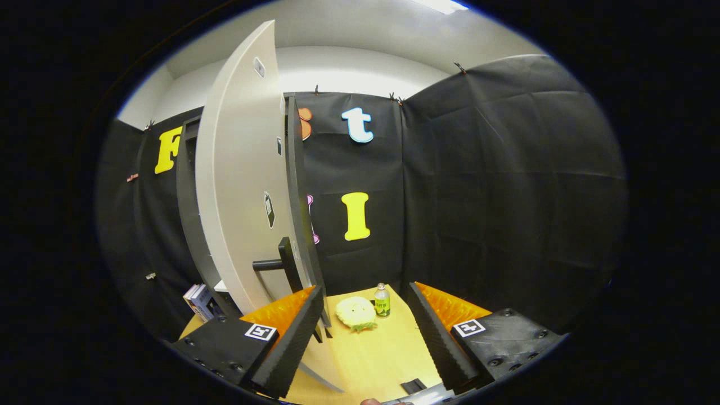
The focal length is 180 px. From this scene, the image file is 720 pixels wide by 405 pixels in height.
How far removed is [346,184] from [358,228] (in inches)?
10.83

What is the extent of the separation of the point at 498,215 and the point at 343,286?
919 mm

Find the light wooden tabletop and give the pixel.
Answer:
(371,360)

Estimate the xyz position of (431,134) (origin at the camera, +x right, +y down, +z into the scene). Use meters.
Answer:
(0.329, -0.422, 0.793)

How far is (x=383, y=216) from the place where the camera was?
101.7 centimetres

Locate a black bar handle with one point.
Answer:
(279, 264)

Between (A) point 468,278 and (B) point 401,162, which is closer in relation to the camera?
(A) point 468,278

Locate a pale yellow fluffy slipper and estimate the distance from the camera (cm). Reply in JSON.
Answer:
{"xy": [356, 313], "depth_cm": 60.7}

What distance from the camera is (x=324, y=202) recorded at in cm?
91.1

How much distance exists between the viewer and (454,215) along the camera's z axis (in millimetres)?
739

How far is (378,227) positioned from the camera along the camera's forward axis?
3.336 feet

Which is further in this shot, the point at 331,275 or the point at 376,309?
the point at 331,275

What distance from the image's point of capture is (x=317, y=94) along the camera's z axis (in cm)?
80.8

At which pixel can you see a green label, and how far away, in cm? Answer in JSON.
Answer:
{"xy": [382, 304], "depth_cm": 63.2}

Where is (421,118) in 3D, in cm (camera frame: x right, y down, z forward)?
(30.1, -55.0, 83.0)

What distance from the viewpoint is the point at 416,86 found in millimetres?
1005

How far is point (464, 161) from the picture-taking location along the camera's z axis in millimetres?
652

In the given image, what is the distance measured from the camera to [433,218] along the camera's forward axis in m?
0.860

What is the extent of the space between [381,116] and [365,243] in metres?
0.846

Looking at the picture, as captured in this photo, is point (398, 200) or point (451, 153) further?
point (398, 200)

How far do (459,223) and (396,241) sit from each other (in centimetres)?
43.4
